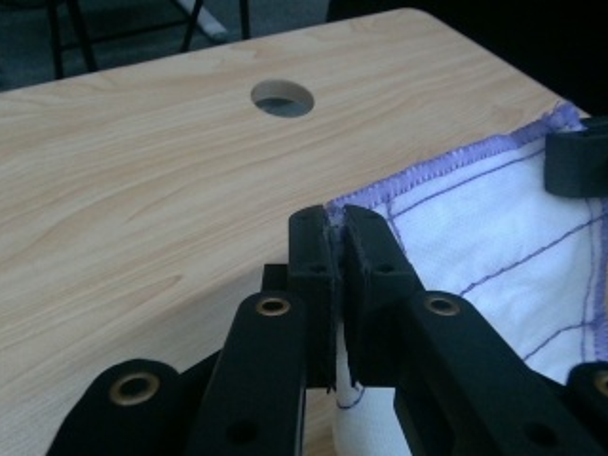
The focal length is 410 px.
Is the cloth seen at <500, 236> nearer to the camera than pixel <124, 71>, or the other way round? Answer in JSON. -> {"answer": "cloth seen at <500, 236>"}
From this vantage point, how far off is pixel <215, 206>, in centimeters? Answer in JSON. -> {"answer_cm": 24}
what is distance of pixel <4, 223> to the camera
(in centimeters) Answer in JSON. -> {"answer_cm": 21}
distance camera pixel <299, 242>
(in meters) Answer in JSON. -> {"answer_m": 0.09}
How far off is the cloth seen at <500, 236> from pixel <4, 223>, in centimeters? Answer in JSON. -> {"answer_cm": 23}
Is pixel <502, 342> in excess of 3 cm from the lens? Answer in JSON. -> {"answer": true}
